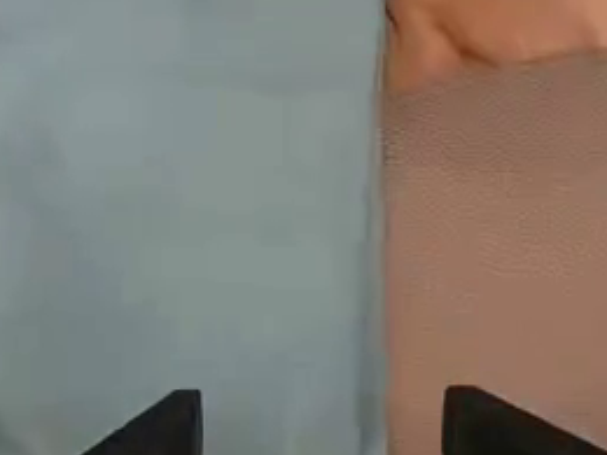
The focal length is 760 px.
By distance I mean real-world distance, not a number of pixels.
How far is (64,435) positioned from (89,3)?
0.380 ft

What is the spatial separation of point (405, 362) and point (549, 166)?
0.195ft

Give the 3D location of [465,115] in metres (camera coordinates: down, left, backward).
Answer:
(-0.027, -0.039, -0.187)

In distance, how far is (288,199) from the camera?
177 mm

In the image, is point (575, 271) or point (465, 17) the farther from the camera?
point (465, 17)

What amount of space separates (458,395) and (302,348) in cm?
6.0

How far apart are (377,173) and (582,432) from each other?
0.07m

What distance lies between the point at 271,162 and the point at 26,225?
0.06 m

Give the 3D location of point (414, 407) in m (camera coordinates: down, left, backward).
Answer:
(0.037, -0.023, -0.155)

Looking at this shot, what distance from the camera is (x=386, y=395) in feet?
0.51

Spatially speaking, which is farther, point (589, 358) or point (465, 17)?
point (465, 17)

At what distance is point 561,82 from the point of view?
191 millimetres

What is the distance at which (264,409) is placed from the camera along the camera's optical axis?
155mm

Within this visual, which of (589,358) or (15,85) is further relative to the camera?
(15,85)

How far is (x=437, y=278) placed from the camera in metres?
0.17

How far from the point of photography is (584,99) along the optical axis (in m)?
0.19

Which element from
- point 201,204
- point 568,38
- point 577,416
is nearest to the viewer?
point 577,416

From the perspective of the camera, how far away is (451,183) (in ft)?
0.59

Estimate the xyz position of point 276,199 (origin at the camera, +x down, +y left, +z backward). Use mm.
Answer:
(-6, 7, -177)

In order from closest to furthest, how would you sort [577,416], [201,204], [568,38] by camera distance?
[577,416], [201,204], [568,38]

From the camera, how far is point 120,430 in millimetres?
85

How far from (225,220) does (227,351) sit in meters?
0.03

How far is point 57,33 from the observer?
200mm
